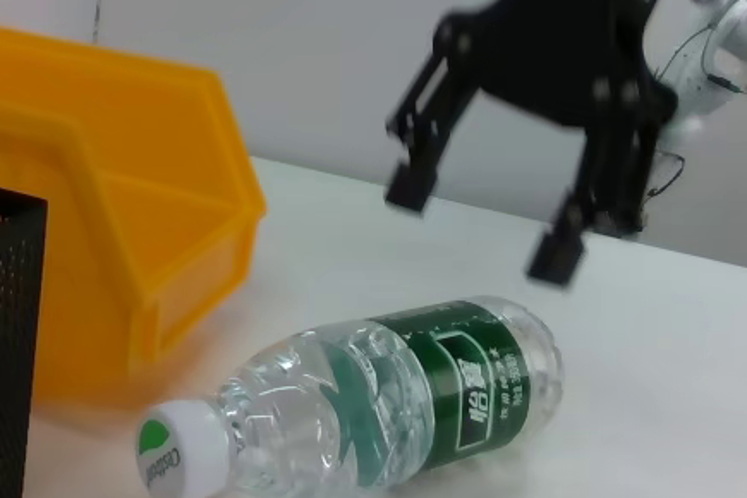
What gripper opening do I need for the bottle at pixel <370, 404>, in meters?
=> About 0.058m.
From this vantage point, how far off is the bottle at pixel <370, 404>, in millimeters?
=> About 360mm.
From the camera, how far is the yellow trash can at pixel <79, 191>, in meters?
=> About 0.372m.
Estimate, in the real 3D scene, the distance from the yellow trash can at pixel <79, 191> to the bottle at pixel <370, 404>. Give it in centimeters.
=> About 12.5cm.
